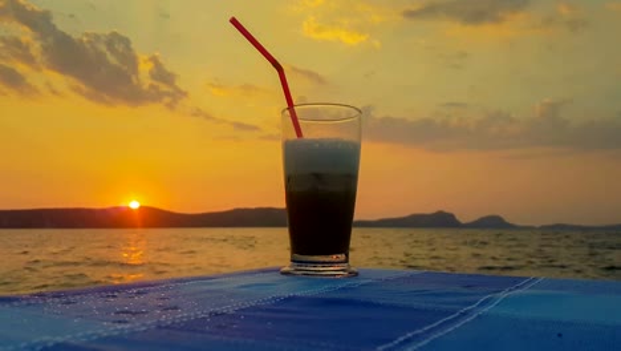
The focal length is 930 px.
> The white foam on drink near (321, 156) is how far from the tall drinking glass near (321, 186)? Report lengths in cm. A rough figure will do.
3
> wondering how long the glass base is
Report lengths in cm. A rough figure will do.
6
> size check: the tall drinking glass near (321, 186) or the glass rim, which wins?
tall drinking glass
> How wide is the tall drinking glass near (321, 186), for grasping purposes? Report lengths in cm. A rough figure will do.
6
